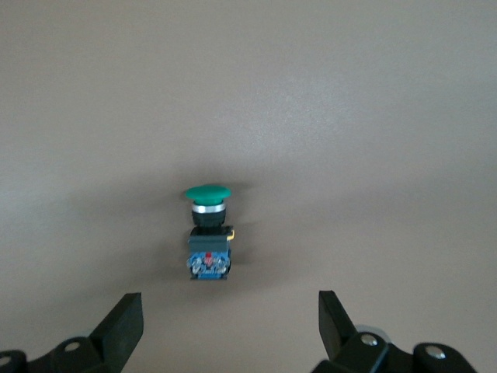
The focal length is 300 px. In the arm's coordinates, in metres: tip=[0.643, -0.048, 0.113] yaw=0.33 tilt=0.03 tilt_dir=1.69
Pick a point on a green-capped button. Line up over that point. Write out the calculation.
Green-capped button: pixel (206, 194)
Spot straight below the gripper: (236, 240)
Offset right in the image ~ -0.024 m
Offset up in the image ~ 0.046 m
Image right, in the arm's axes = (cos(yaw), sin(yaw)) = (cos(0.33), sin(0.33)) = (0.946, 0.324)
Image up, in the arm's axes = (-sin(yaw), cos(yaw)) = (-0.324, 0.946)
Move = offset right * image right + offset up * image up = -0.024 * (0.946, 0.324) + 0.046 * (-0.324, 0.946) = (-0.038, 0.036) m
Target = tip + move = (0.643, -0.048) + (-0.038, 0.036) = (0.605, -0.012) m
Distance to move = sqrt((-0.038)**2 + 0.036**2) = 0.052 m
Lined up already (within 0.02 m)? 0.052 >= 0.02, so no
